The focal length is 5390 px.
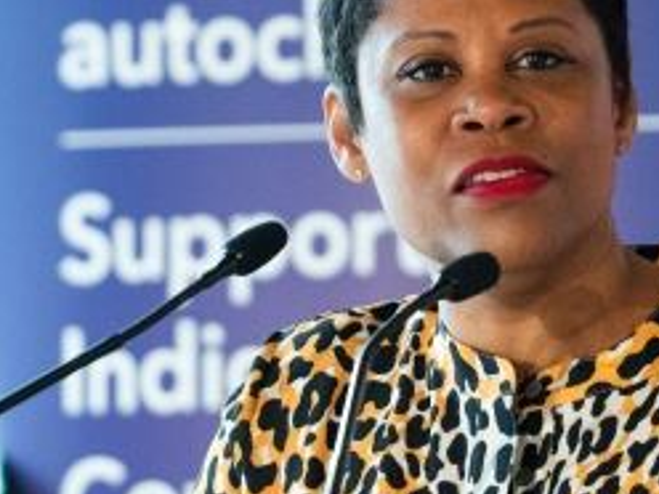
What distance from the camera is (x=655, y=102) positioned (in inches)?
274

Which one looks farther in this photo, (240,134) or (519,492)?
(240,134)

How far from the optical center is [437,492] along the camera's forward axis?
15.2 feet

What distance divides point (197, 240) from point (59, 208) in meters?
0.21

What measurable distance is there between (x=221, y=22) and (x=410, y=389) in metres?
2.55

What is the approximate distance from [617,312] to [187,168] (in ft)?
8.89

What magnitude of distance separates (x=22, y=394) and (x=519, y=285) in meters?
0.76

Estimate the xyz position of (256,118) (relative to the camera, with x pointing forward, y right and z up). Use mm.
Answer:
(7282, -99, 174)

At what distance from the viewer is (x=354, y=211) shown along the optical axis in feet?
23.7

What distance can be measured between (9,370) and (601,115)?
2.98 meters

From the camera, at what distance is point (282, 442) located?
4.76 m

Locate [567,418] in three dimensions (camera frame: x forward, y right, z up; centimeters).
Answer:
(454, 20, -14)

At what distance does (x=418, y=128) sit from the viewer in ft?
14.7

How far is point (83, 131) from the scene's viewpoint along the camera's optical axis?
24.2 ft

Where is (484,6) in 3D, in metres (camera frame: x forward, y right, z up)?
(4.48, 0.13, 0.20)

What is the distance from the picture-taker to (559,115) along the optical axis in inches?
174

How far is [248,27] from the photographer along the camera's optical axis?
7.29m

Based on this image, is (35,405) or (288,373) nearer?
(288,373)

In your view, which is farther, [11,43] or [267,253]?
[11,43]

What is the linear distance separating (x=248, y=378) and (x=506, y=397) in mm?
330

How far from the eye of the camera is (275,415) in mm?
4789
